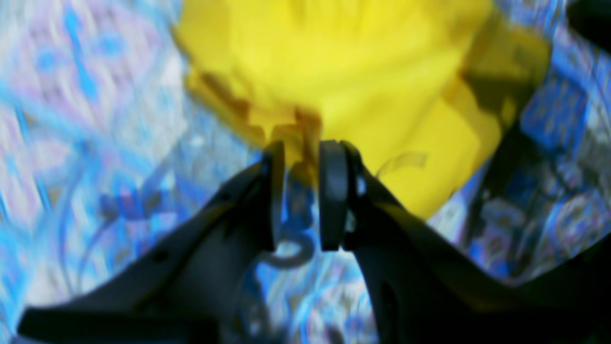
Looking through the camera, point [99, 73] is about 6.5 inches away.
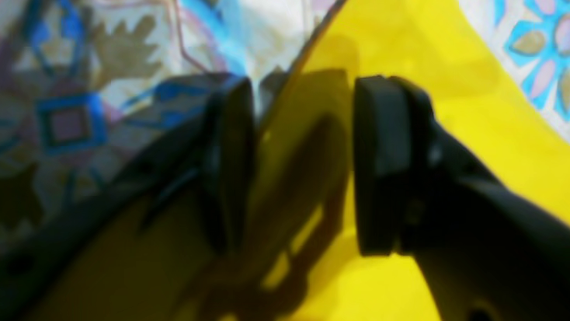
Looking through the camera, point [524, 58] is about 6.1 inches away.
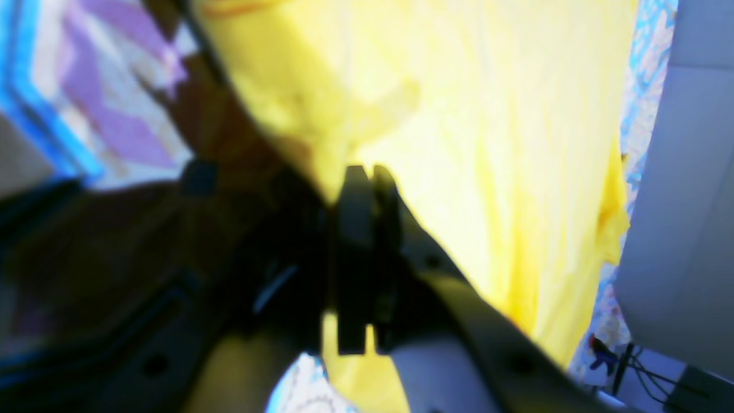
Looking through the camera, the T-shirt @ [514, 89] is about 8.3 inches away.
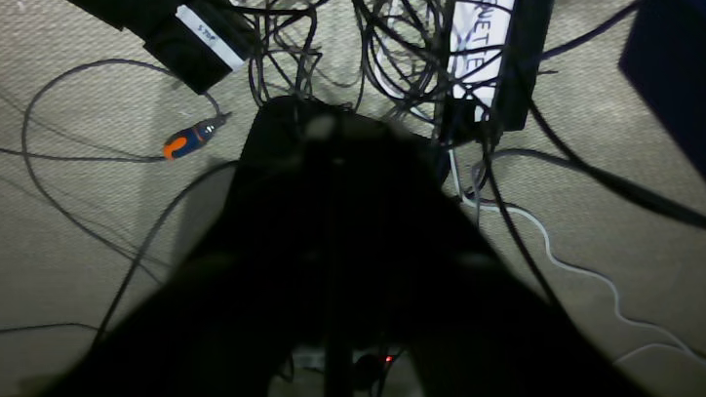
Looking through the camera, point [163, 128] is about 28.5 inches away.
